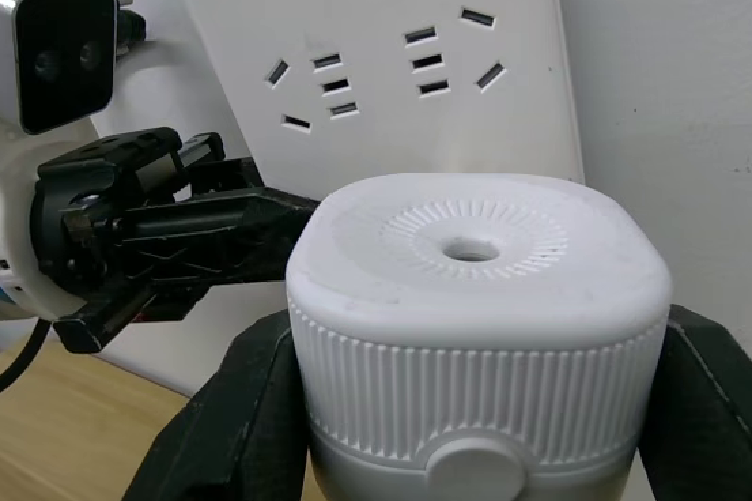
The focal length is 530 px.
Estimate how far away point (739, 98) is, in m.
0.169
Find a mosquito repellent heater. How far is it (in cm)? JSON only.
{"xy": [476, 342], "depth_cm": 6.4}
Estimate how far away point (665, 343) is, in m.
0.079
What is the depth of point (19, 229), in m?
0.152
